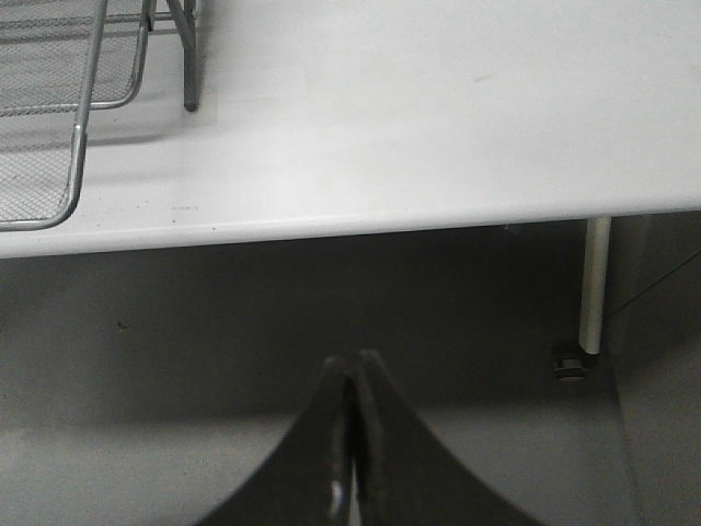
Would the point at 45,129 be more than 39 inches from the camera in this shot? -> No.
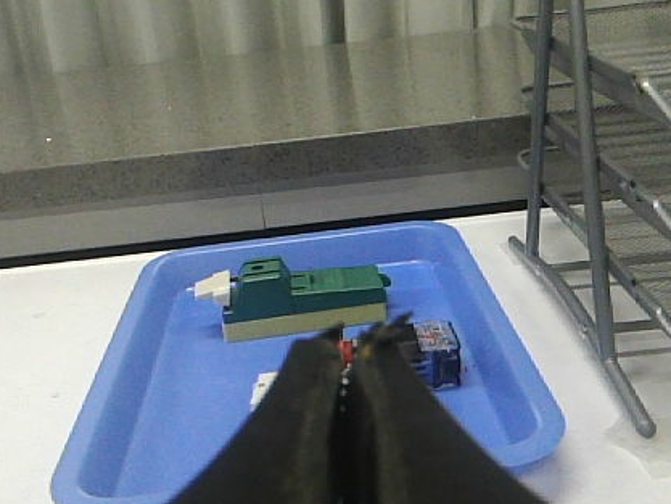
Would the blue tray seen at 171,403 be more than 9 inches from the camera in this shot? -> Yes.
